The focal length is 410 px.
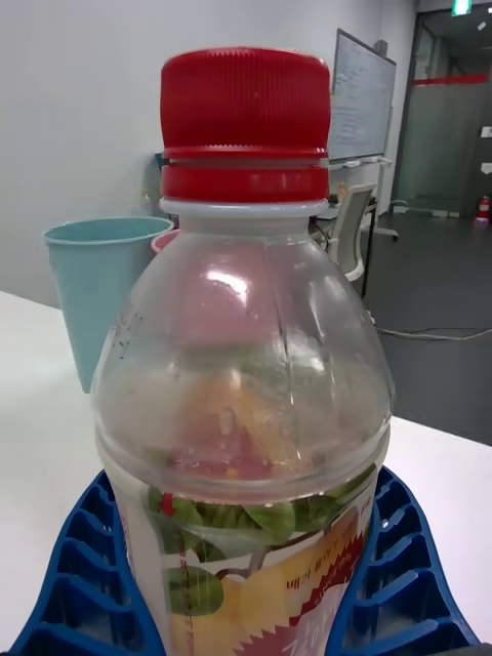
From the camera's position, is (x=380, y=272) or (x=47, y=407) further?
(x=380, y=272)

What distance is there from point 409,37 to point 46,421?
6.638 m

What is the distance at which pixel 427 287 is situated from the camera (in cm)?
328.7

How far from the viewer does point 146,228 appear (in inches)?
23.09

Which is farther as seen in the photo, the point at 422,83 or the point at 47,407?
the point at 422,83

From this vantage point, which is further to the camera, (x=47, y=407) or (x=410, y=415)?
(x=410, y=415)

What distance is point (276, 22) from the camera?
2.625 m

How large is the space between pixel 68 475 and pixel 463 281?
3.704 metres

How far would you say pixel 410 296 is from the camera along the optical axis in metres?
3.125

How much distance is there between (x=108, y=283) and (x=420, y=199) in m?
6.733

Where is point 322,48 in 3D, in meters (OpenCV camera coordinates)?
(0.661, -2.323, 3.266)

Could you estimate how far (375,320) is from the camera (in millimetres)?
2737

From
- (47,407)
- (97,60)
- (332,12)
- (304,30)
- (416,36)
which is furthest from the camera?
(416,36)

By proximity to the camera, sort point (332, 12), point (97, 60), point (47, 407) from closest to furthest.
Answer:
point (47, 407)
point (97, 60)
point (332, 12)

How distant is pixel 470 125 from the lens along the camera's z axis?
5.469 m

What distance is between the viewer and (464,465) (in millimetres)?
438

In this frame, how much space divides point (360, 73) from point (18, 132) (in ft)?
9.887

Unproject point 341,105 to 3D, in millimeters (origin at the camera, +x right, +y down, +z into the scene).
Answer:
(798, -1808, 3184)

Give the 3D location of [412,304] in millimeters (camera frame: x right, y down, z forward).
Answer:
(1264, -196, 2974)

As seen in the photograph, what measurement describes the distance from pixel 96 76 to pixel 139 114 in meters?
0.267

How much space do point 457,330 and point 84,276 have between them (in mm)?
2627

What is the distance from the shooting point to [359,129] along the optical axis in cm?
362.8

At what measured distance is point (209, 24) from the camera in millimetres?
2098
